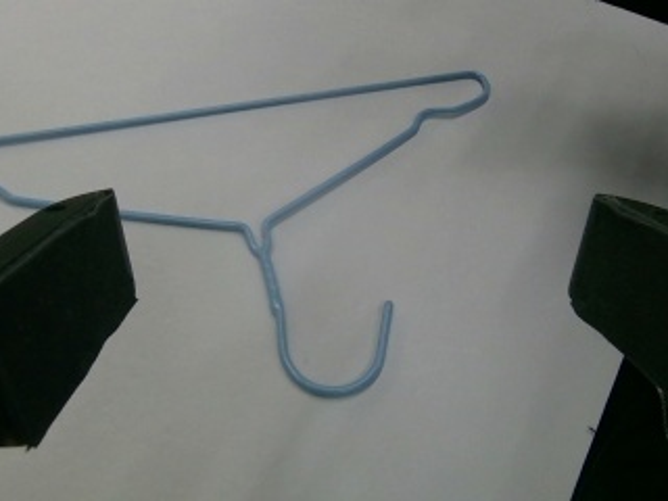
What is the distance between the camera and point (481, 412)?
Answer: I'd estimate 7.9in.
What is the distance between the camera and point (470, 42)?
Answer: I'd estimate 14.6in.
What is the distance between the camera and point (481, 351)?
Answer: I'd estimate 8.5in.
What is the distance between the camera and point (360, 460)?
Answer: I'd estimate 7.2in.
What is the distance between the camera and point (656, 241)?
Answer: I'd estimate 2.8in.
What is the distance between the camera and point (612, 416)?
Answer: I'd estimate 8.1in.
